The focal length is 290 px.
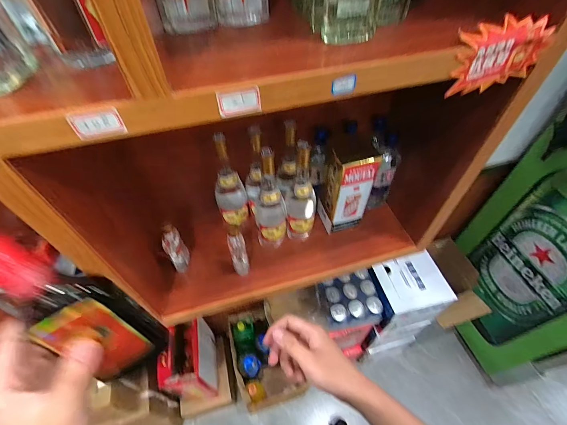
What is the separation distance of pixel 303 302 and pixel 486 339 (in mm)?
948

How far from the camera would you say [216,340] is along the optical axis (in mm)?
1384

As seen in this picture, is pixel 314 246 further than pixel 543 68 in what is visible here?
Yes

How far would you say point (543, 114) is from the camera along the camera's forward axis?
874 millimetres

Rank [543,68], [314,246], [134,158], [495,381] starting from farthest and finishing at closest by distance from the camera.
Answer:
[495,381] > [314,246] > [134,158] > [543,68]

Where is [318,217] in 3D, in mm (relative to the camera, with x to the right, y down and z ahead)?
(95, 13, 785)

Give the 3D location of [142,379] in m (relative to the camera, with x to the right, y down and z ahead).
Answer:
(-0.493, 0.584, 1.025)

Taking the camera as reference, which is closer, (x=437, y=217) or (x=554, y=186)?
(x=437, y=217)

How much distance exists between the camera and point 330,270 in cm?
82.4

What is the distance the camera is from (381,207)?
0.770 meters

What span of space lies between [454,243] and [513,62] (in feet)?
3.888

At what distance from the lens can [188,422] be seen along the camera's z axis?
1.349m

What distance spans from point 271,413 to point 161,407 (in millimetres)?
497

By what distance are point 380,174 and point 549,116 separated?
1.982ft

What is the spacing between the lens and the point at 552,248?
956 millimetres

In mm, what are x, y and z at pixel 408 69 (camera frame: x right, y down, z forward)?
(142, -162, 330)

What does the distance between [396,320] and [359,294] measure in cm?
17.8

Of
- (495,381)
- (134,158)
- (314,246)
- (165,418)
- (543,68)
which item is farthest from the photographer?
(495,381)

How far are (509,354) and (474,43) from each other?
4.902ft

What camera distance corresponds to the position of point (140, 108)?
0.274m

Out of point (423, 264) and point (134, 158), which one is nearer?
point (134, 158)

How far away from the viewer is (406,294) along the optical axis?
3.373ft
